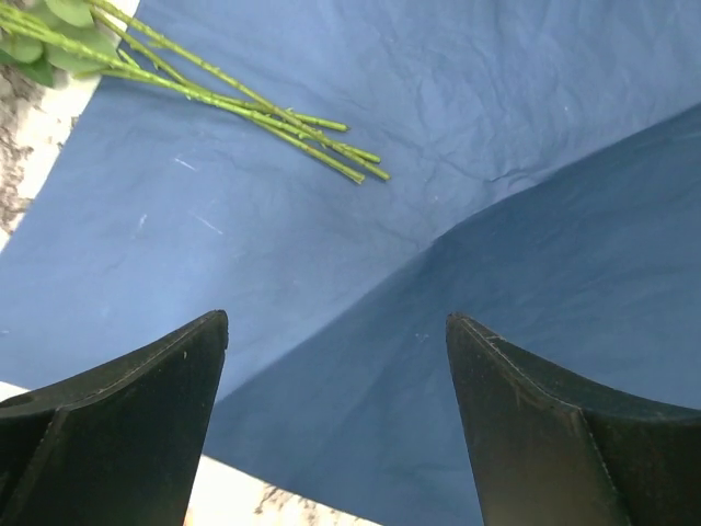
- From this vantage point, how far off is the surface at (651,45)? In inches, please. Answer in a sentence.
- In this image, the depth of the surface at (651,45) is roughly 14.5 inches.
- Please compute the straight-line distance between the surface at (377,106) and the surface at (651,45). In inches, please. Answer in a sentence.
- Between the surface at (377,106) and the surface at (651,45), the distance is 9.9 inches.
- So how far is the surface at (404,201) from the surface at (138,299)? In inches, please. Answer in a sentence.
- The direct distance between the surface at (404,201) and the surface at (138,299) works out to 8.3 inches.
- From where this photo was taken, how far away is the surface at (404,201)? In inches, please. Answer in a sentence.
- Measured from the camera, the surface at (404,201) is 13.3 inches away.
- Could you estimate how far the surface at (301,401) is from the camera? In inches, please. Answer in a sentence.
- The surface at (301,401) lies at roughly 13.0 inches from the camera.
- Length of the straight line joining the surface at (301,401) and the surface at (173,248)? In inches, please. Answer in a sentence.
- Measured in 3D, the distance from the surface at (301,401) to the surface at (173,248) is 5.9 inches.
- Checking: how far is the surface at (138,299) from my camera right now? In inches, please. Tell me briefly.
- The depth at the surface at (138,299) is 12.0 inches.
